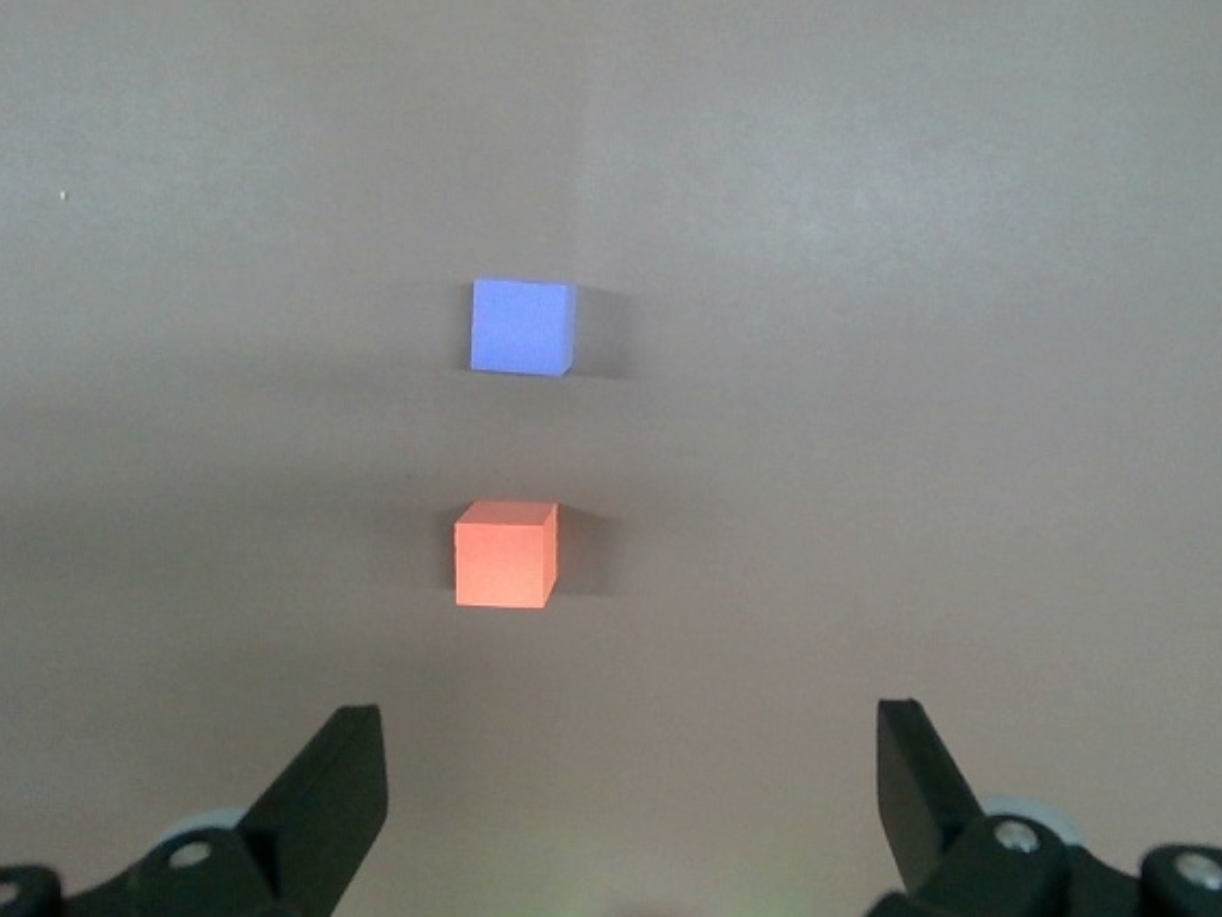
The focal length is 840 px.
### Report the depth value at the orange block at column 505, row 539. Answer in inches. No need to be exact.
23

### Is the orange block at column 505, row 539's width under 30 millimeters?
No

